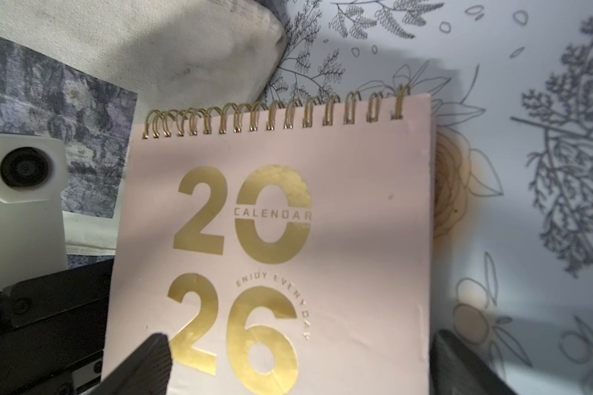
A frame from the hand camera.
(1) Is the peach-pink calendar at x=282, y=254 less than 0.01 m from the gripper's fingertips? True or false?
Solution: False
